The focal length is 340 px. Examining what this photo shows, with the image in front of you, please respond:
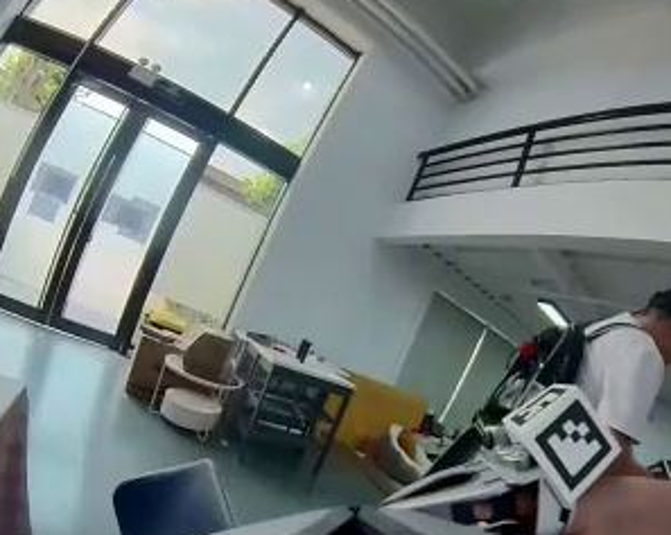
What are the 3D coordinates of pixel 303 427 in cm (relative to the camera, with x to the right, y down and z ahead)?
(-29.3, 139.5, 275.8)

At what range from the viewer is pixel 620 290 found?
2.79 metres

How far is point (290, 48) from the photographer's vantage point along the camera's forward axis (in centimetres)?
399.4

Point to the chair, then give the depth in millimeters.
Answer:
[170, 502], 461 millimeters

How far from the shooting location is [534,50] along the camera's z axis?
3501 mm

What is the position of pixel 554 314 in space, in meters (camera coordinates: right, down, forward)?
(2.486, 0.452, 3.431)

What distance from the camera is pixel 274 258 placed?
149.37 inches

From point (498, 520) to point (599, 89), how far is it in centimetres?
386.8

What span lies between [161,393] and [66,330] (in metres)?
1.60

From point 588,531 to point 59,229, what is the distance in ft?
13.57

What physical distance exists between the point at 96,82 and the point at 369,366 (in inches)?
179.82

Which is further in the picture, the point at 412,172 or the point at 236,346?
the point at 412,172

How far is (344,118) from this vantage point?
4098 mm

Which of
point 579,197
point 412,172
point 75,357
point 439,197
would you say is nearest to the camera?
point 579,197

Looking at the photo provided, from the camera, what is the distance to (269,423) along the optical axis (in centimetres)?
262.1

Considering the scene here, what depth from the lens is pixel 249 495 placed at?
170.6 centimetres

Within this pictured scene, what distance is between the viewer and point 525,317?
199.87 inches

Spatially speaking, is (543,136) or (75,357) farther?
(543,136)
